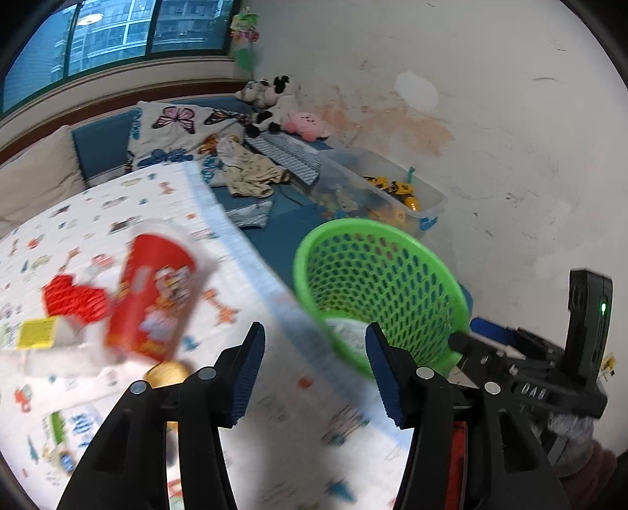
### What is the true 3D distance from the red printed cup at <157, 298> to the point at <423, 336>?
15.4 in

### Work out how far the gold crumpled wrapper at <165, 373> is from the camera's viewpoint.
5.9 in

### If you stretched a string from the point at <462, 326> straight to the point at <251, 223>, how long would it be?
26.8 in

